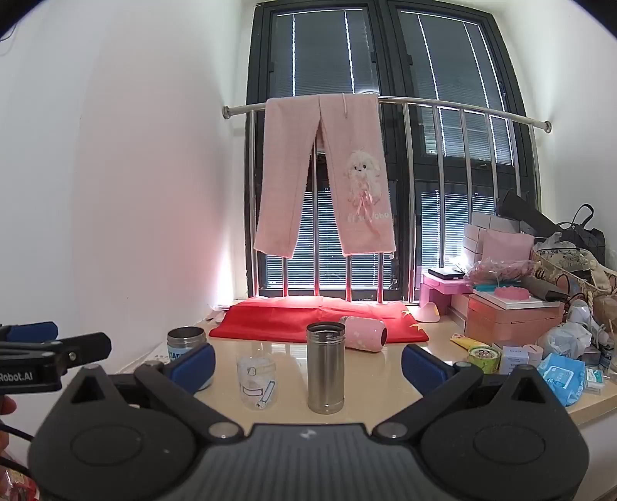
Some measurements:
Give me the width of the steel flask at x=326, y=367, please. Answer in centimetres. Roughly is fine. 6 centimetres
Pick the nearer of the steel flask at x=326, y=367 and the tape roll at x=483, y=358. the steel flask
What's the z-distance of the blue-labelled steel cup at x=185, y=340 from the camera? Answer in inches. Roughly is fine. 19 inches
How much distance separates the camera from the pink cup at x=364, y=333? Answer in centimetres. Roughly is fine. 69 centimetres
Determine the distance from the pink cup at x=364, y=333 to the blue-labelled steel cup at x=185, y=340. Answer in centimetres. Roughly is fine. 42 centimetres
